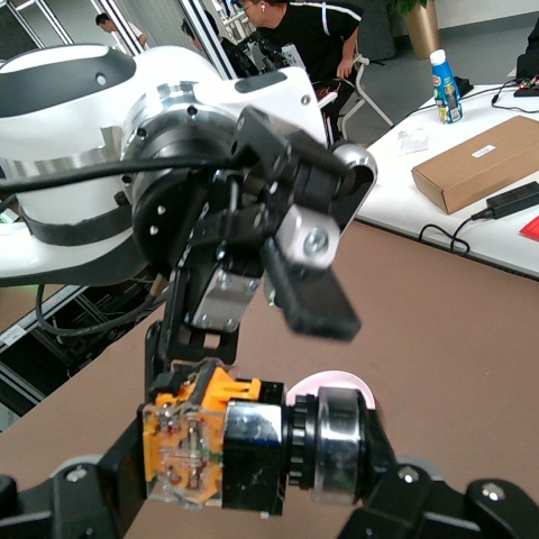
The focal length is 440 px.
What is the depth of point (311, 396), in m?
0.14
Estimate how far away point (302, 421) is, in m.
0.13
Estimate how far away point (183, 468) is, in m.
0.13
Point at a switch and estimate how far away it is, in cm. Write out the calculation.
Location: (228, 449)
Endpoints: (252, 509), (259, 403)
Apparent size = sqrt((259 - 252)**2 + (509 - 403)**2) = 106 px
True size ~ 3.1 cm
Depth = focal length * true size / apparent size = 440 * 3.1 / 106 = 12.9 cm
